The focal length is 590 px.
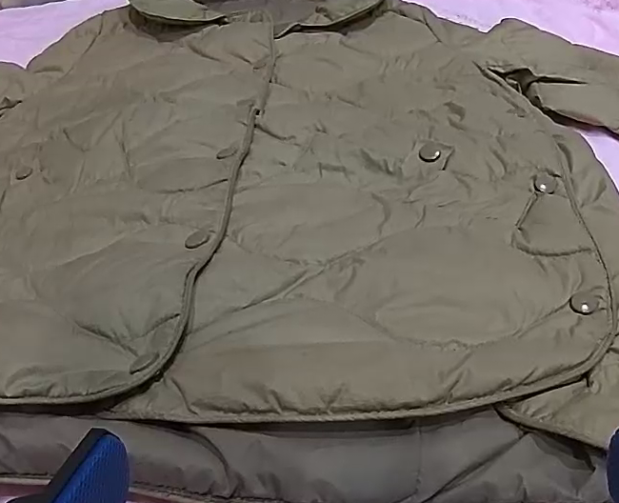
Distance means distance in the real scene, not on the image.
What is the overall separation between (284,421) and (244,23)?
1.489 feet

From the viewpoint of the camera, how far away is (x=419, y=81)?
0.453 m

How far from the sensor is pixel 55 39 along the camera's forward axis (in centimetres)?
64.7

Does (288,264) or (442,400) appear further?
(288,264)

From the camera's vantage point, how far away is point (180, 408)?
0.214 metres

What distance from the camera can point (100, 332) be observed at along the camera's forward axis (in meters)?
0.246

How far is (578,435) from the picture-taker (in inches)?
7.32

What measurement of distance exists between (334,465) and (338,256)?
0.390 ft

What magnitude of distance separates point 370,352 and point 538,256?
0.111 m

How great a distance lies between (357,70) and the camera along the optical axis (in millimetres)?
484

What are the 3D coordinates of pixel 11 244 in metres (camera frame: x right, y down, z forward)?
(-0.175, -0.005, 0.316)

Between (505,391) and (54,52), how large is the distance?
0.570 metres

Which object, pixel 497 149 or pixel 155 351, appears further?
pixel 497 149

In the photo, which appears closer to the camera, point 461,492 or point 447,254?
point 461,492

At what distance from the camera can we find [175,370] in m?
0.225

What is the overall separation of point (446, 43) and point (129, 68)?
0.958ft

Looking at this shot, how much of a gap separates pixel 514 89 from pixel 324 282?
0.280 m

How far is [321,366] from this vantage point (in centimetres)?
22.1

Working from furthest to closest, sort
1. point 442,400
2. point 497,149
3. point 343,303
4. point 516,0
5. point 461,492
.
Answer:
point 516,0 > point 497,149 > point 343,303 > point 442,400 > point 461,492

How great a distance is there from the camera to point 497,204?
0.317 metres

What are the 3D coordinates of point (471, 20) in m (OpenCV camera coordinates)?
(0.179, -0.265, 0.618)

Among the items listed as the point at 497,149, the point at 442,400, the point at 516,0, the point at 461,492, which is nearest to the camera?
the point at 461,492

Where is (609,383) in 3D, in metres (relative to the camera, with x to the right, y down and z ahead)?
(0.124, 0.055, 0.218)
